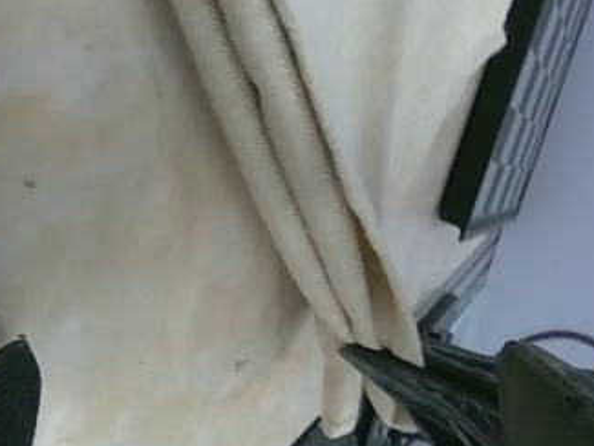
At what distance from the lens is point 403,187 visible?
1.263 ft

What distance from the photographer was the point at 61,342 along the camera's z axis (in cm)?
16.8

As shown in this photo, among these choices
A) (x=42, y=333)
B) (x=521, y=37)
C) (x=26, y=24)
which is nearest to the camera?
(x=26, y=24)

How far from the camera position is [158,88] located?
170mm

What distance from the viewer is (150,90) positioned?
6.62 inches

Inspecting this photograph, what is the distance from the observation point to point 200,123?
192 millimetres

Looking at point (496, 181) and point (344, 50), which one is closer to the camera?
point (344, 50)

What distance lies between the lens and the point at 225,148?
208mm

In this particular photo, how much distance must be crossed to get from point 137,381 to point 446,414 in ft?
0.296

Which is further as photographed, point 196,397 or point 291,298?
point 291,298

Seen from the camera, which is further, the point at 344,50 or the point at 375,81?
the point at 375,81

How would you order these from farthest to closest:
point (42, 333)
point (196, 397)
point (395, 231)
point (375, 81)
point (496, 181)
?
1. point (496, 181)
2. point (395, 231)
3. point (375, 81)
4. point (196, 397)
5. point (42, 333)

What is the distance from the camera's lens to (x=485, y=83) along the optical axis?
0.481 meters

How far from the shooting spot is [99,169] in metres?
0.161

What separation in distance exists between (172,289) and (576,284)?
27.06 inches

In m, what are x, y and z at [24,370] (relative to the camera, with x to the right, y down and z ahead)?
(-0.048, 0.026, 0.135)

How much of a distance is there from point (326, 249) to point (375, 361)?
4.5cm

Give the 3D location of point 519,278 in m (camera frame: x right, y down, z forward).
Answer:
(0.234, 0.059, 0.839)

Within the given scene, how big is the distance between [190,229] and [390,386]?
8.5 cm

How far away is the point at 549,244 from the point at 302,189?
2.198ft

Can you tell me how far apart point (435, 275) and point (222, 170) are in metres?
0.387

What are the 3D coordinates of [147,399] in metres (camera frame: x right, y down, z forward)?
(-0.042, 0.049, 0.216)

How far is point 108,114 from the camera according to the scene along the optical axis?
0.515ft
